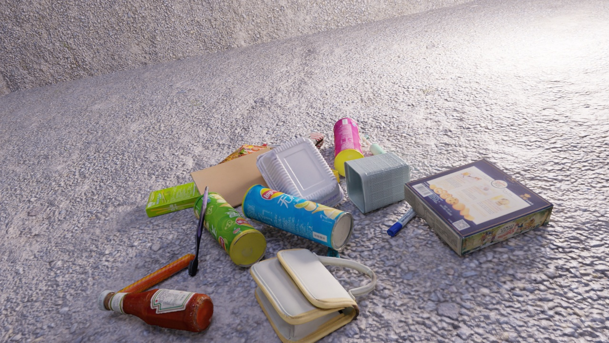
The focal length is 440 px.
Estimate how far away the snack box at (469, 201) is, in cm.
78.5
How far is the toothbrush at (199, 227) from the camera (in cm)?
84.9
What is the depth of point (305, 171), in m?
0.874
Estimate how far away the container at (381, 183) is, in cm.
89.5
